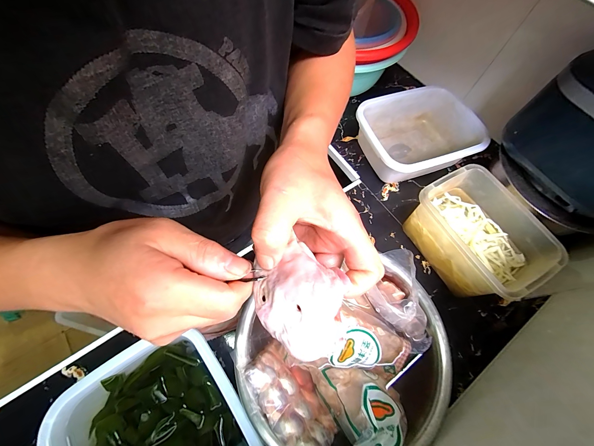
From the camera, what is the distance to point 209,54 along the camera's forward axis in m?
0.19

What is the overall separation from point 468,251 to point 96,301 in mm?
542

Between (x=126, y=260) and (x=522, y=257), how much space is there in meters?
0.67

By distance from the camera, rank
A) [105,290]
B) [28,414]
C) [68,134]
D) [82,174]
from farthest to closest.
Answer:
[28,414]
[82,174]
[68,134]
[105,290]

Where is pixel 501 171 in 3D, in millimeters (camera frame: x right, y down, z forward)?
(450, -113, 561)

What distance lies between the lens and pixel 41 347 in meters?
1.19

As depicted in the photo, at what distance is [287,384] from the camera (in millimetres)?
414

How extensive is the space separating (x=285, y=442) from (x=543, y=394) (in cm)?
38.7

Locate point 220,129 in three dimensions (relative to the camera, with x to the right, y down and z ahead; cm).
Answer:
(-7.2, -8.8, 23.9)

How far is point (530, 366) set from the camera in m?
0.41

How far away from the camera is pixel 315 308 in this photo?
147 millimetres

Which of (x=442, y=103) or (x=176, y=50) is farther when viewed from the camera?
(x=442, y=103)

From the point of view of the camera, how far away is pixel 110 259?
14.4cm

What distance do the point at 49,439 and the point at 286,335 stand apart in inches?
18.93

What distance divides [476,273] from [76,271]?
0.56 metres

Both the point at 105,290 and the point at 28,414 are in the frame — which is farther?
the point at 28,414

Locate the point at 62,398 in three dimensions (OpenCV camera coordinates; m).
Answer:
(-0.361, 0.270, 0.392)

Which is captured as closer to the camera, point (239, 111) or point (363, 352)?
point (239, 111)

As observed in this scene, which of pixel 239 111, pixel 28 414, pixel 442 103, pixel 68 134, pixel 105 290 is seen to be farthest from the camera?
pixel 442 103

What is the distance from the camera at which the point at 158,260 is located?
0.15 meters

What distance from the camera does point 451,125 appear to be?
0.73 meters

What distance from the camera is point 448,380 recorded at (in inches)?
15.79

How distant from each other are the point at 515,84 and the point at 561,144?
416 mm
